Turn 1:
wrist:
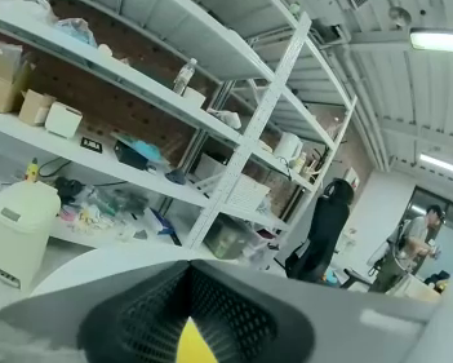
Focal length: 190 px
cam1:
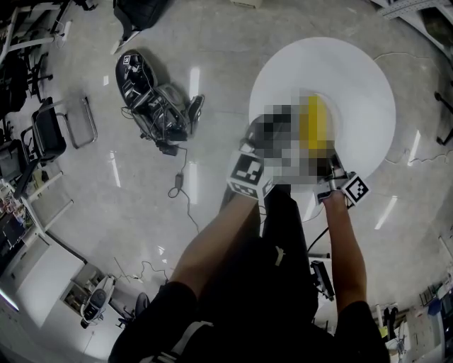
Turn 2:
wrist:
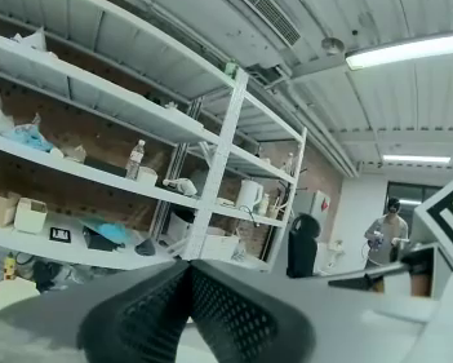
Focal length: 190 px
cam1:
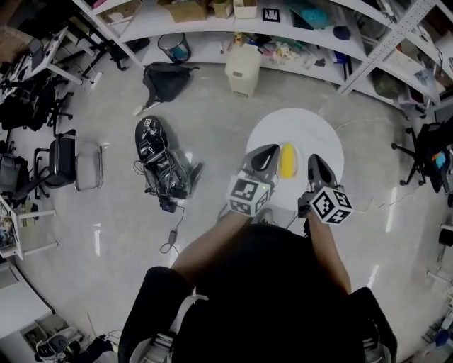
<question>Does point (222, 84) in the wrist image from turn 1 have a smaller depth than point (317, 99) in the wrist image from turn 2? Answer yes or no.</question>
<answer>Yes.</answer>
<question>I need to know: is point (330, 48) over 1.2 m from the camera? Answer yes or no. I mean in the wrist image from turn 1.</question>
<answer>Yes.</answer>
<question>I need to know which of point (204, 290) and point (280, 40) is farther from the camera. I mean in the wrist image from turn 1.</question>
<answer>Point (280, 40).</answer>
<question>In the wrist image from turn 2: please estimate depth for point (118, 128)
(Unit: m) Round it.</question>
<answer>Approximately 1.3 m.</answer>
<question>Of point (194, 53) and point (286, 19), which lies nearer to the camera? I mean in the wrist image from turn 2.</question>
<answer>Point (194, 53).</answer>
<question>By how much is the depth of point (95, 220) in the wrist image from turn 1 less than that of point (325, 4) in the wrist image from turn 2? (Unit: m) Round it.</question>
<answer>0.4 m.</answer>
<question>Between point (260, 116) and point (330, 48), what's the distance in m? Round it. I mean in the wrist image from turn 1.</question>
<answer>Approximately 1.6 m.</answer>
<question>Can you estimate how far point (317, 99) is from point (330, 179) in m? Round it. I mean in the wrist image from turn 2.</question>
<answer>Approximately 2.1 m.</answer>
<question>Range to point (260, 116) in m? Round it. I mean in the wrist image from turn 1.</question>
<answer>Approximately 1.1 m.</answer>
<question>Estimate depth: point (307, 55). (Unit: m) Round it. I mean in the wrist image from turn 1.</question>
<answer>Approximately 1.3 m.</answer>
